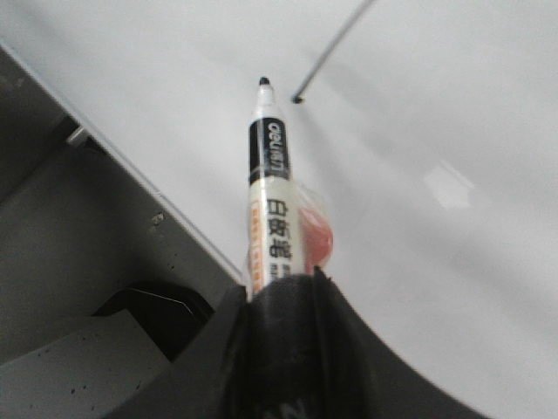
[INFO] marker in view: 1
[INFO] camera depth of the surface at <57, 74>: 42.6 cm
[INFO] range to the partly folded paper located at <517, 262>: Not visible
